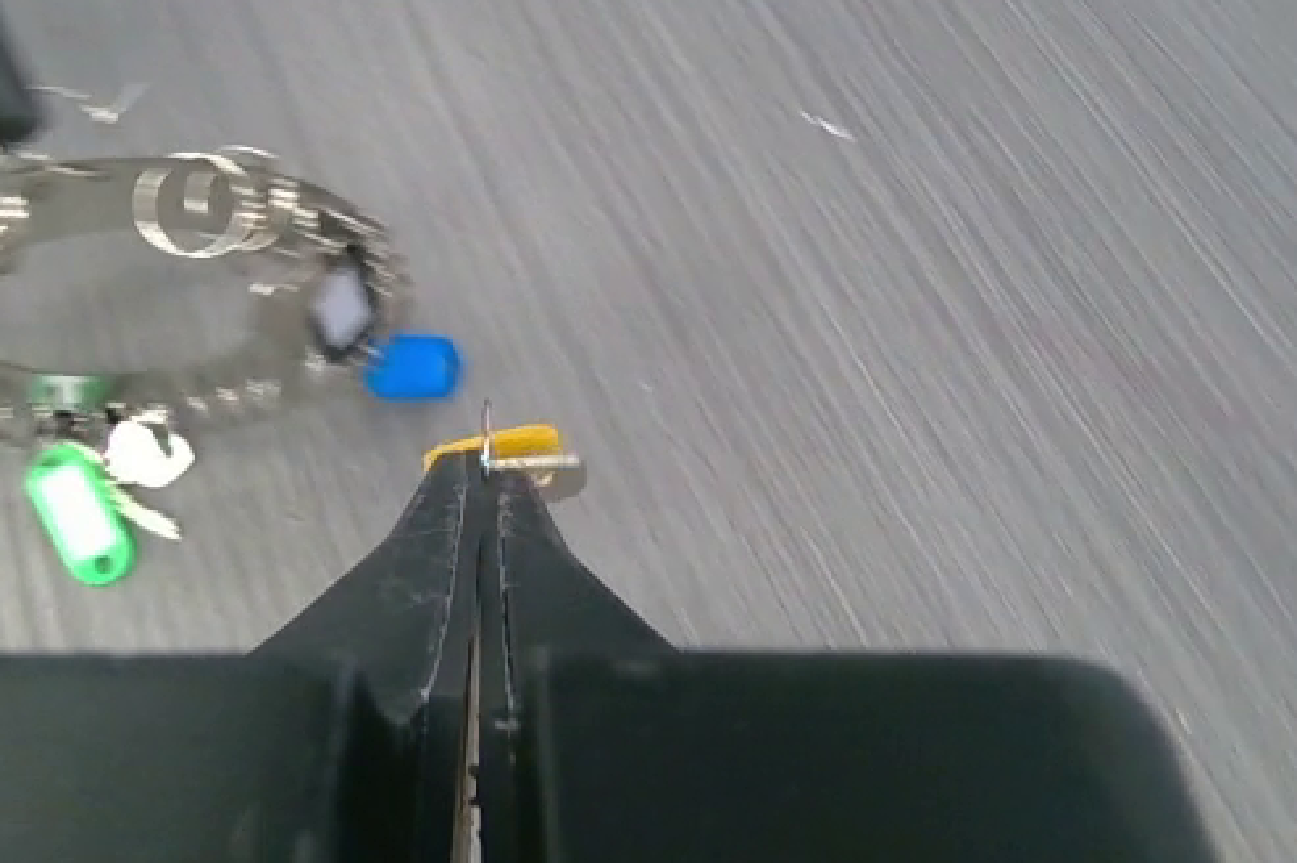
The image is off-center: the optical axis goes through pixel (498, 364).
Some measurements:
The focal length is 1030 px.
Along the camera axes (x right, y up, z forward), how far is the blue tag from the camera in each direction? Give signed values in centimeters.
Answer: (-2.8, -0.1, 36.0)
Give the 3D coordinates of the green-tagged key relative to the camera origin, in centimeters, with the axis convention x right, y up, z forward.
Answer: (-14.4, -4.4, 34.4)
